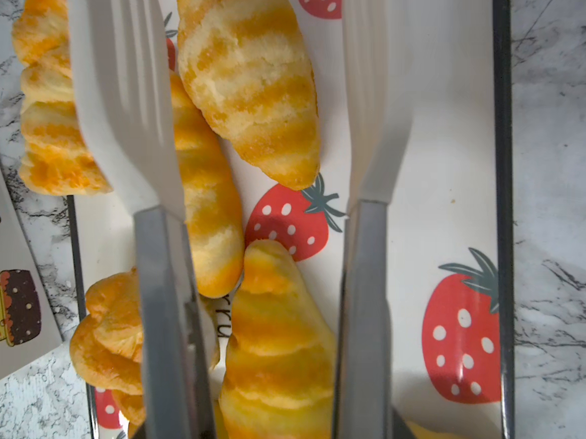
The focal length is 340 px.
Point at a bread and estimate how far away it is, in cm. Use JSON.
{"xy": [242, 57], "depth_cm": 15.7}
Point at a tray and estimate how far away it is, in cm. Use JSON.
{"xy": [451, 200], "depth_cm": 18.1}
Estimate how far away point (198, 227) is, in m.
0.187
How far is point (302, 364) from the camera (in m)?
0.173
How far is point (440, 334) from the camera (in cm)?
18.9
